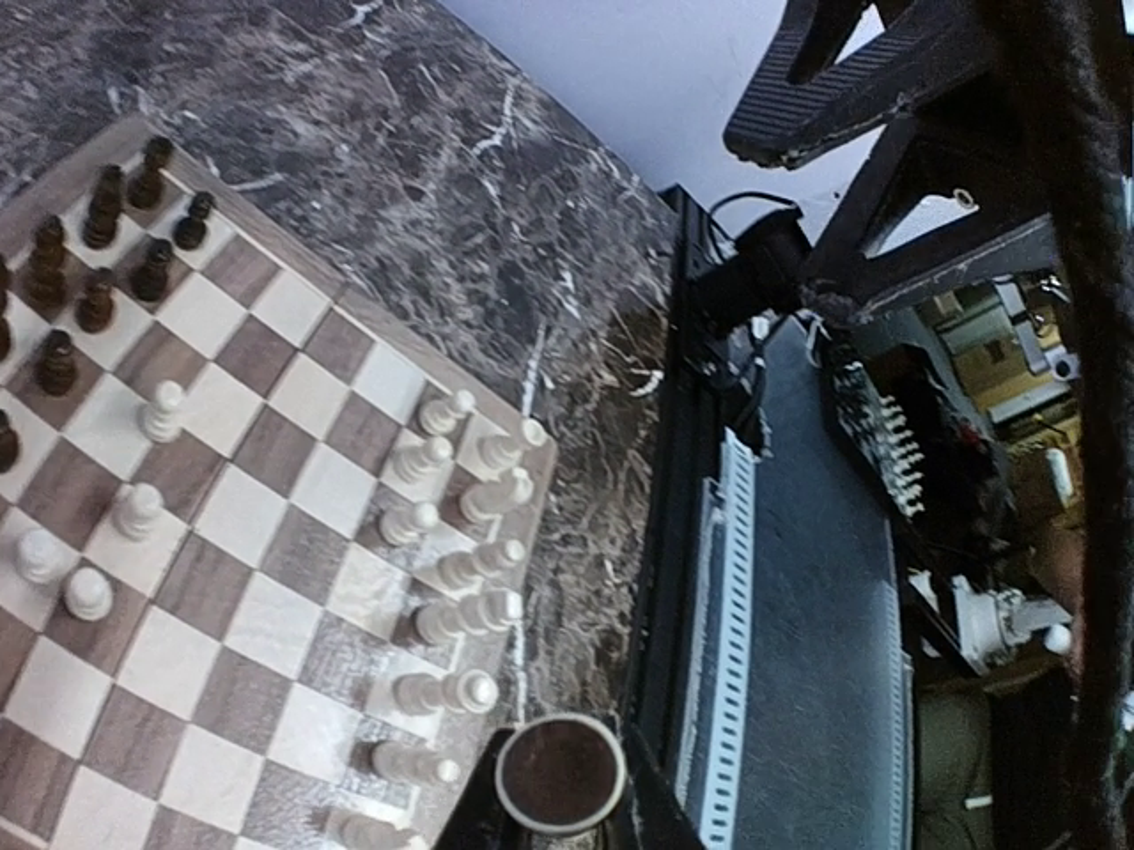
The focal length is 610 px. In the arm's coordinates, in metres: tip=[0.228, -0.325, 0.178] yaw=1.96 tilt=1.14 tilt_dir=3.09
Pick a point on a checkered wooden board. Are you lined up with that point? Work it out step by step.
Checkered wooden board: pixel (199, 718)
Where the gripper would land if lowered vertically: (293, 739)
Gap right in the picture: about -0.035 m
Gap up in the picture: about 0.001 m
Picture right, in the arm's axes = (cos(yaw), sin(yaw)) = (cos(1.96), sin(1.96)) = (-0.379, 0.925)
Picture up, in the arm's axes = (-sin(yaw), cos(yaw)) = (-0.925, -0.379)
Move = gap right * picture right + gap up * picture up = -0.035 * (-0.379, 0.925) + 0.001 * (-0.925, -0.379) = (0.012, -0.033) m
Goal = tip + move = (0.228, -0.325) + (0.012, -0.033) = (0.240, -0.358) m
Length of the move = sqrt(0.012^2 + (-0.033)^2) = 0.035 m
Lined up (within 0.02 m)? 0.035 >= 0.02, so no
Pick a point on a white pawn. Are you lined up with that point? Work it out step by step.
White pawn: pixel (403, 526)
Where the gripper would land if lowered vertically: (293, 739)
Gap right in the picture: about 0.029 m
Gap up in the picture: about 0.087 m
Picture right, in the arm's axes = (cos(yaw), sin(yaw)) = (cos(1.96), sin(1.96)) = (-0.379, 0.925)
Picture up, in the arm's axes = (-sin(yaw), cos(yaw)) = (-0.925, -0.379)
Move = gap right * picture right + gap up * picture up = 0.029 * (-0.379, 0.925) + 0.087 * (-0.925, -0.379) = (-0.091, -0.006) m
Goal = tip + move = (0.228, -0.325) + (-0.091, -0.006) = (0.137, -0.331) m
Length of the move = sqrt((-0.091)^2 + (-0.006)^2) = 0.091 m
Lined up (within 0.02 m)? 0.091 >= 0.02, so no
